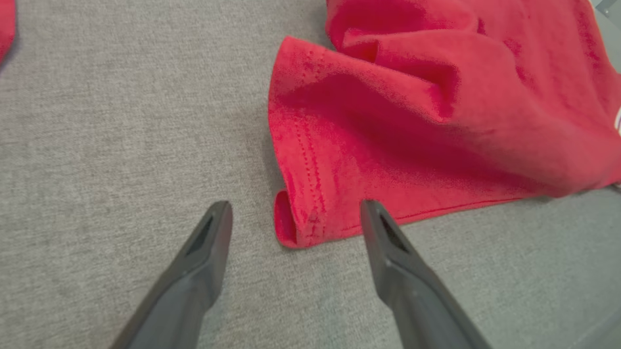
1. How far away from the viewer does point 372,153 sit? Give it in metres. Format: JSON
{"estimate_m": 0.158}
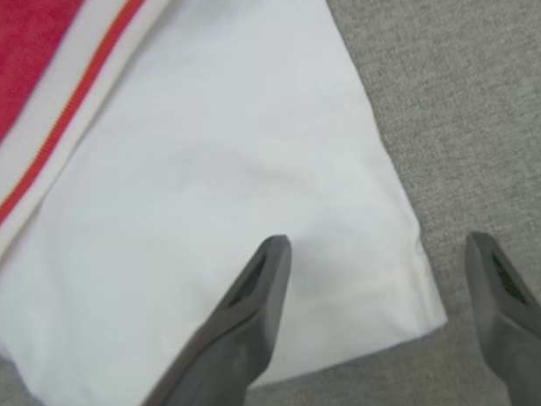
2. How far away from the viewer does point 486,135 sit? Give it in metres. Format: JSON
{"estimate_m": 0.099}
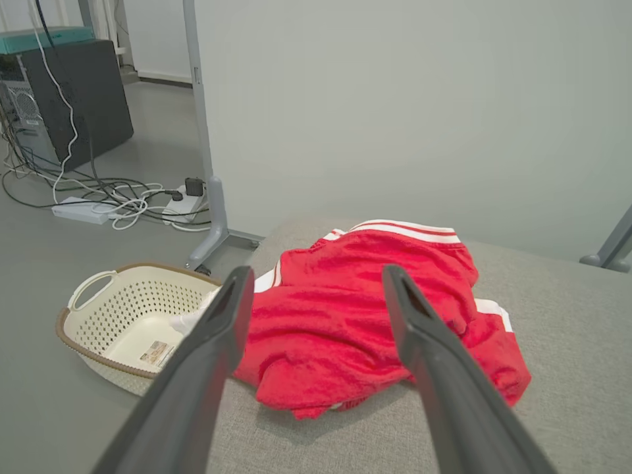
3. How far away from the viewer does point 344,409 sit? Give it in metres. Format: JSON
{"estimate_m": 0.263}
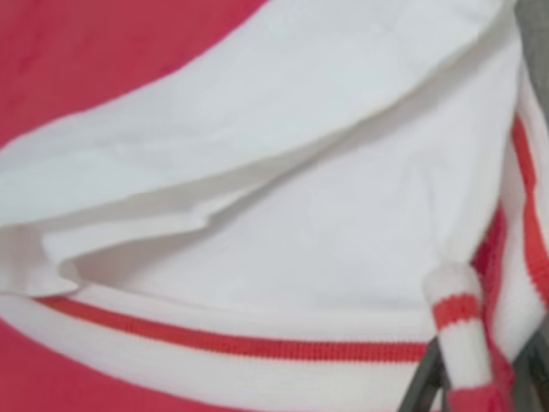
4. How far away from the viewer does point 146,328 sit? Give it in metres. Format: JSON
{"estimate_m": 0.132}
